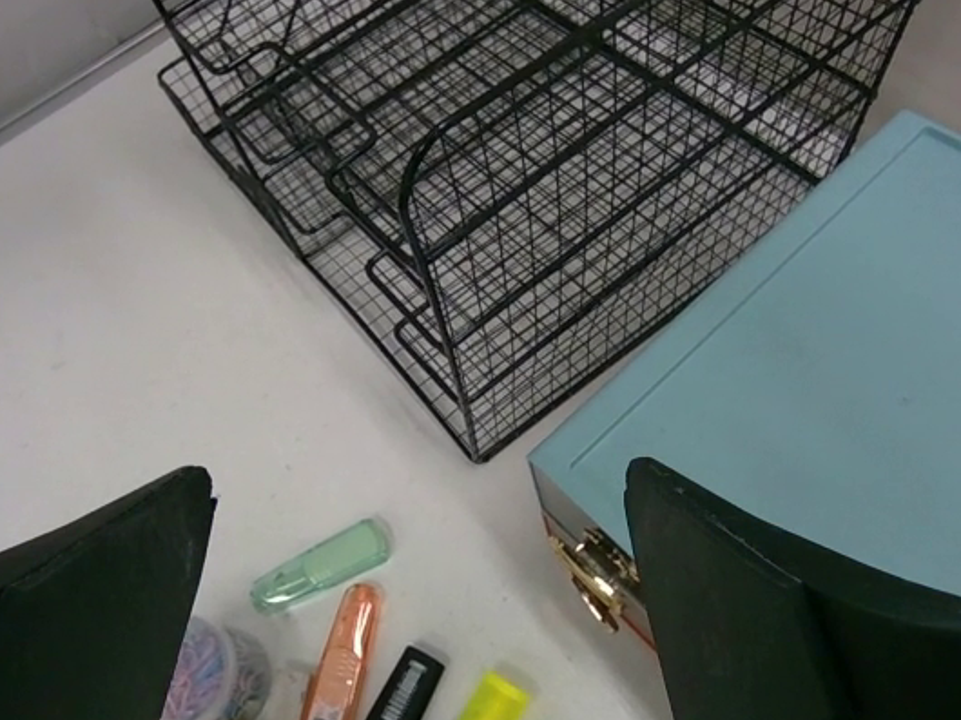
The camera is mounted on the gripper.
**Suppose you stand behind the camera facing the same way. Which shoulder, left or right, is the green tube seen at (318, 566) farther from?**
Right.

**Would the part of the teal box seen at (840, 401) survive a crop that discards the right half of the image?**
No.

